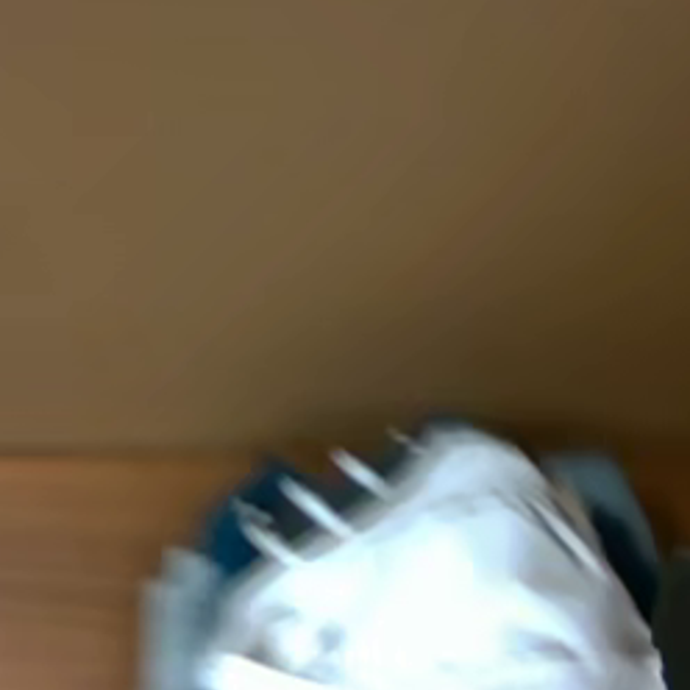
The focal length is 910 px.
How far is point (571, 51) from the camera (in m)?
0.36
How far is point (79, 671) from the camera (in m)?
0.51
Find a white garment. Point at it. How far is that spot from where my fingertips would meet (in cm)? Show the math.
Where the fingertips would meet: pixel (239, 590), depth ≈ 9.5 cm
White garment: pixel (432, 638), depth ≈ 37.4 cm
Ahead = object depth - fingertip depth = 37.4 - 9.5 = 27.9 cm
Right of the fingertips ≈ 8.0 cm
Down from the fingertips ≈ 12.3 cm
Total distance = sqrt(ahead^2 + right^2 + down^2) = sqrt(27.9^2 + 8.0^2 + 12.3^2) = 31.5 cm
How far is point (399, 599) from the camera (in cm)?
39.3
